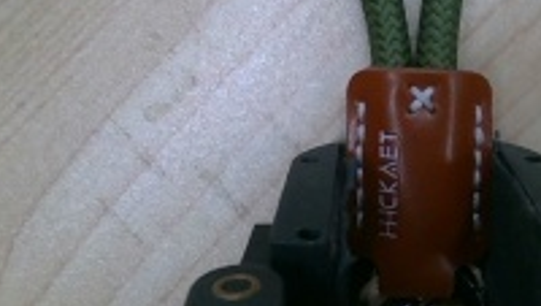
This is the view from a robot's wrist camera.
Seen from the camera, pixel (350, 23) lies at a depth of 10.6 centimetres.
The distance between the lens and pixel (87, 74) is 11.6 centimetres.
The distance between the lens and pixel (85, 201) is 12.0 centimetres.
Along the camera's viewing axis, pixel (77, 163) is 11.9 centimetres out.
